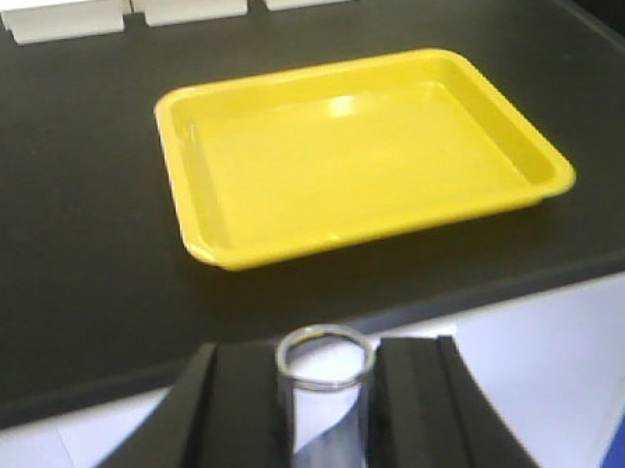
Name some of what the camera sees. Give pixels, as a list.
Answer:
- clear test tube (327, 460)

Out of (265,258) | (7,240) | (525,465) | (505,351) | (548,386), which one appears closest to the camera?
(525,465)

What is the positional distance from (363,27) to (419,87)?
0.554 feet

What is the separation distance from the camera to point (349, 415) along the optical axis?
0.359 feet

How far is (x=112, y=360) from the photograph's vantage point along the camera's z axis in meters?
0.494

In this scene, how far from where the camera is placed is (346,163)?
0.658 m

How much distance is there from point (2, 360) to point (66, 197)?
0.181 m

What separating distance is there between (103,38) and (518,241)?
1.924 feet

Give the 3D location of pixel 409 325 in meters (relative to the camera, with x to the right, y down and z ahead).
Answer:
(0.076, 0.071, 0.534)

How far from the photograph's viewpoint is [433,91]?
0.748 m

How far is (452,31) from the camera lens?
85.7 centimetres

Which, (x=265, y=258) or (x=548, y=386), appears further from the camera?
(x=548, y=386)

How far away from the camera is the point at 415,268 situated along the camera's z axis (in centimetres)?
55.1

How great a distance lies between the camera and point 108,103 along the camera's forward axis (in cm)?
75.2

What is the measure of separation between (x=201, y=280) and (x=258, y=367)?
0.444 metres

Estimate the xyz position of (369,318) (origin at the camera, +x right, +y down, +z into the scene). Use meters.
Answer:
(0.043, 0.064, 0.515)

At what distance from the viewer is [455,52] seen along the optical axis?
2.673ft

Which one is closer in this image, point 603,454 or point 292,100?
point 292,100
